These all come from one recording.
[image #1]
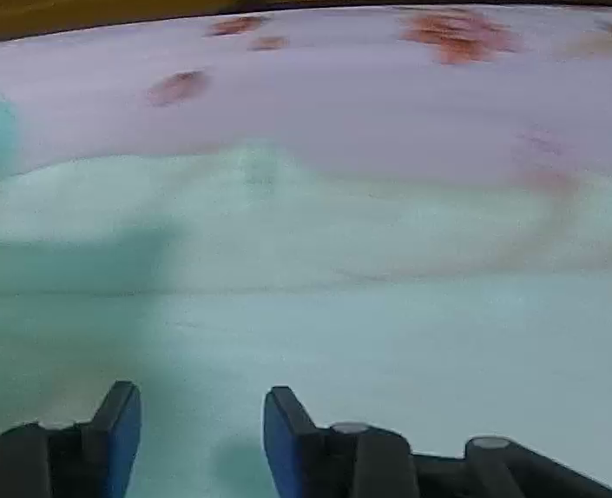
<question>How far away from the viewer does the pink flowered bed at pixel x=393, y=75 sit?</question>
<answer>About 352 millimeters</answer>
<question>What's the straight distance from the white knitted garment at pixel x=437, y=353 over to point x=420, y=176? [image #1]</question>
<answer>About 97 millimeters</answer>
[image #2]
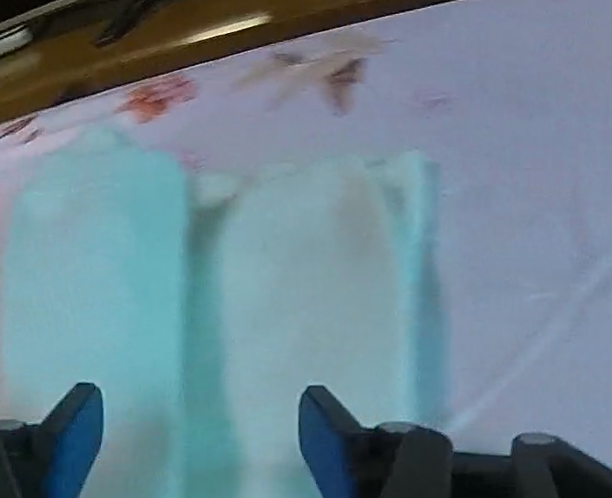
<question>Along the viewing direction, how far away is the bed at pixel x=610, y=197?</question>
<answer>About 295 millimeters</answer>
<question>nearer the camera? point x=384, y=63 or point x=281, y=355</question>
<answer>Point x=281, y=355</answer>
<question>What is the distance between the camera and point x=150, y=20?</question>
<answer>About 889 millimeters</answer>
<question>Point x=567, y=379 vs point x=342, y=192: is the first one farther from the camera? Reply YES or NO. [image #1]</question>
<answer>NO</answer>
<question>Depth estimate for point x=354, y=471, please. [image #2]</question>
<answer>About 101 millimeters</answer>
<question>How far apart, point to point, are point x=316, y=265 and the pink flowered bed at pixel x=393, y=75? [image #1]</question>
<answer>About 148 millimeters</answer>
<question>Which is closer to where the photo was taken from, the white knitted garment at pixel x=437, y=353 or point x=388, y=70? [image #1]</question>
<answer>The white knitted garment at pixel x=437, y=353</answer>
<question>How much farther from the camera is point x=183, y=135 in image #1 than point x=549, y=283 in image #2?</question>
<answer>72 millimeters</answer>
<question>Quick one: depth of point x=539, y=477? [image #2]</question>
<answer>About 85 millimeters</answer>
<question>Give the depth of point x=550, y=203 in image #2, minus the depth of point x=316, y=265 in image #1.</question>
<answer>49 millimeters</answer>
